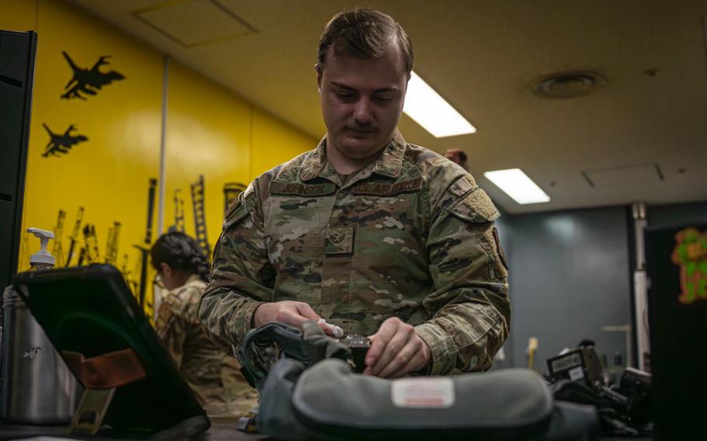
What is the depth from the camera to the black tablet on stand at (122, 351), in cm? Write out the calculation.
Opposite edges: (52, 268), (158, 440)
Physical size across the line of sight ≈ 27.8 cm
Size in the image = √((158 − 52)² + (440 − 268)²) = 202 px
Focal length ≈ 690 px
Distance = focal length × physical size / size in the image = 690 × 27.8 / 202 = 95.0 cm
